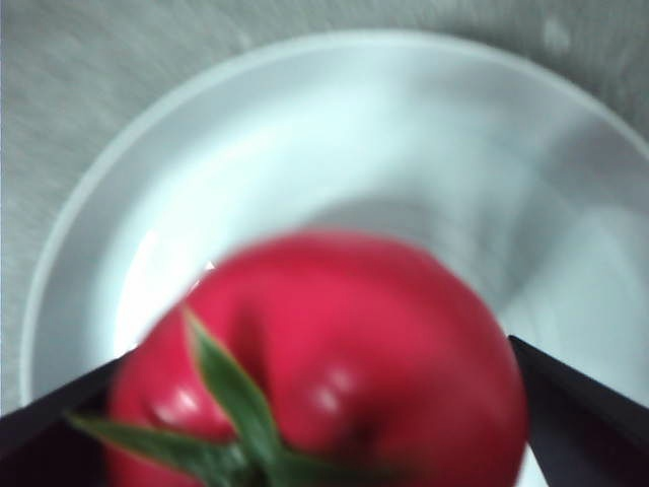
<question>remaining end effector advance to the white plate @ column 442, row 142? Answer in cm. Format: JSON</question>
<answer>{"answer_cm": 2.5}</answer>
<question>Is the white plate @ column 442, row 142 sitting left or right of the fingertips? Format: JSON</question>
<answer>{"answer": "right"}</answer>
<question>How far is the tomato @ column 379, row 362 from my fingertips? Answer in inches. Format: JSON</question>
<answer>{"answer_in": 2.2}</answer>
